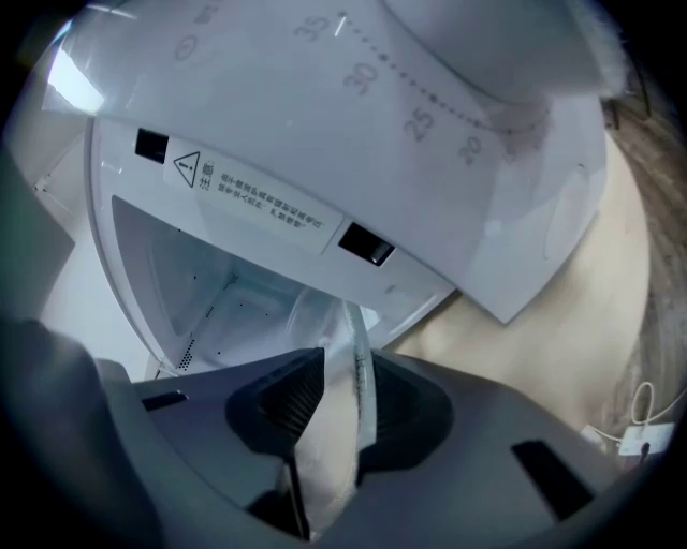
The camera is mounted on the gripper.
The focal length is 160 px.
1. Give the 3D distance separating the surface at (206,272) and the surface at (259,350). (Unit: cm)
18.5 cm.
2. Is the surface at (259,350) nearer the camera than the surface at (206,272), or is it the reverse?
The surface at (206,272).
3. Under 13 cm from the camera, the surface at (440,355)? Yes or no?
Yes.
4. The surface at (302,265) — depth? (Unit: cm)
7.1 cm.
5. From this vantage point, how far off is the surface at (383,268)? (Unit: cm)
7.5 cm.
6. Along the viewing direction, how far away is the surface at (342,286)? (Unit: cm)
8.0 cm.
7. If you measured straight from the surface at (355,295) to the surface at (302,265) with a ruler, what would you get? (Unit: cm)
3.2 cm.
